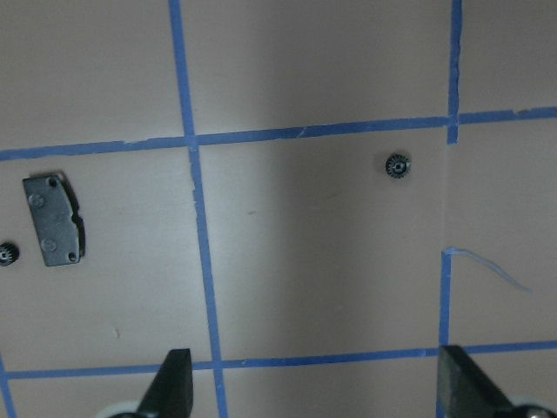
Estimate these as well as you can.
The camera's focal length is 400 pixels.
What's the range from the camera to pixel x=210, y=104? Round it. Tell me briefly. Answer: 14 inches.
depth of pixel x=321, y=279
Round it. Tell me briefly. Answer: Approximately 16 inches.
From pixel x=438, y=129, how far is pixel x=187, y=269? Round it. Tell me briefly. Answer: Around 11 inches, point to point.
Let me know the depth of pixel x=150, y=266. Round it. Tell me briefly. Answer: It's roughly 16 inches from the lens.
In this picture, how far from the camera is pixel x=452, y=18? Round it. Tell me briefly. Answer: Looks like 14 inches.
